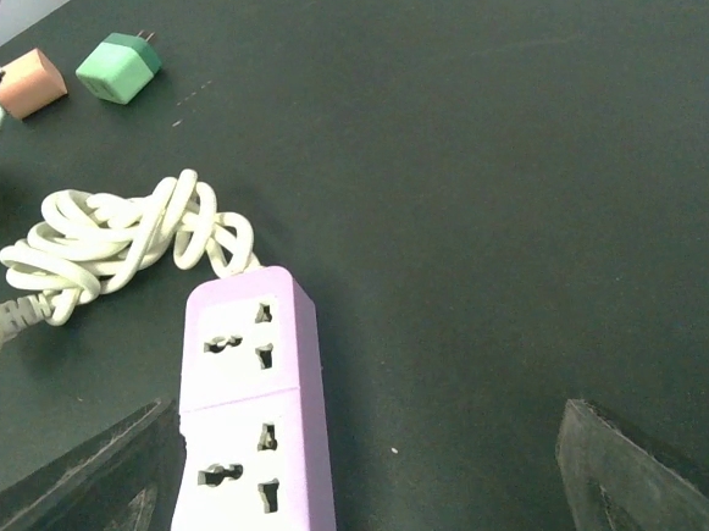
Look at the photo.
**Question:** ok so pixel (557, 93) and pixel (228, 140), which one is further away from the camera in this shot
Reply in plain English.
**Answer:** Probably pixel (228, 140).

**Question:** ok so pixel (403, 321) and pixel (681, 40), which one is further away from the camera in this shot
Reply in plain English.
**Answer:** Probably pixel (681, 40).

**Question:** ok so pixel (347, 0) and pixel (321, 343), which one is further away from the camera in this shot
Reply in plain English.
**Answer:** Probably pixel (347, 0).

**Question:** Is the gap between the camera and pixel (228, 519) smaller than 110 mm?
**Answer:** no

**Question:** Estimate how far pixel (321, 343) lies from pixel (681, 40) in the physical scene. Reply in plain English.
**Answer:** I get 251 mm.

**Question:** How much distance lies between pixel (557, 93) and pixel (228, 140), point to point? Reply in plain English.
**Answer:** 195 mm

